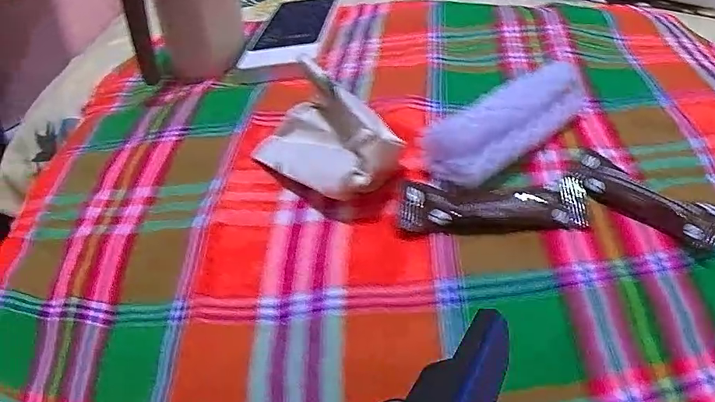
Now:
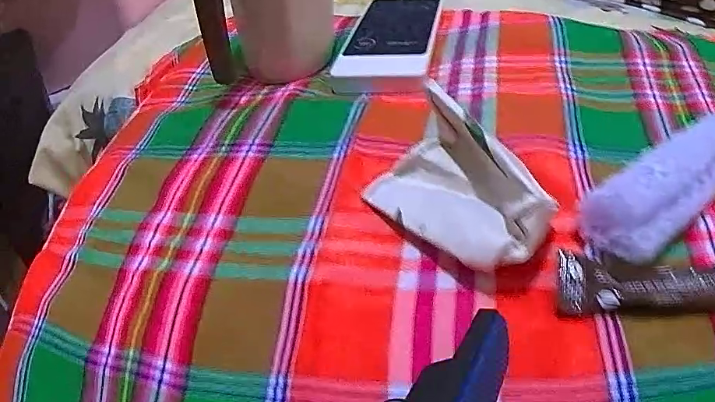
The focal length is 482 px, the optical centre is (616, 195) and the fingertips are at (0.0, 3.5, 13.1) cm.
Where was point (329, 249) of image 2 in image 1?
[225, 200]
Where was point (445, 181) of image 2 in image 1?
[315, 136]
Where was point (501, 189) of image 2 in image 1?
[349, 131]
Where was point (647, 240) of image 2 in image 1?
[475, 165]
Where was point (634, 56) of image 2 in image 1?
[504, 25]
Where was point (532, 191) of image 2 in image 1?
[370, 128]
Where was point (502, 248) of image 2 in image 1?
[347, 176]
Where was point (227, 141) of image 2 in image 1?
[153, 130]
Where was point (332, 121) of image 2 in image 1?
[236, 104]
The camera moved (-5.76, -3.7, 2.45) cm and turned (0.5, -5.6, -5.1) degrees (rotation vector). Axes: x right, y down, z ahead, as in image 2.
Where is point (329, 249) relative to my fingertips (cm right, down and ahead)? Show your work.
In image 1: (225, 200)
Lens distortion: too large to triangulate
Depth by eye ≈ 18.7 cm
Right of the camera ≈ -12.9 cm
Down from the camera ≈ 2.4 cm
Offset = (right, down, depth) - fingertips = (-12.9, 2.4, 18.7) - (0.0, 3.5, 13.1) = (-12.9, -1.1, 5.6) cm
Is that point where the fingertips would close? no
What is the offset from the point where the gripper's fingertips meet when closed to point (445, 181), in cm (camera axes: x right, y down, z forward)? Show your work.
In image 1: (315, 136)
Lens distortion: too large to triangulate
Depth by eye ≈ 20.8 cm
Right of the camera ≈ -7.8 cm
Down from the camera ≈ -0.6 cm
Offset = (right, down, depth) - fingertips = (-7.8, -0.6, 20.8) - (0.0, 3.5, 13.1) = (-7.8, -4.1, 7.7) cm
Is that point where the fingertips would close? no
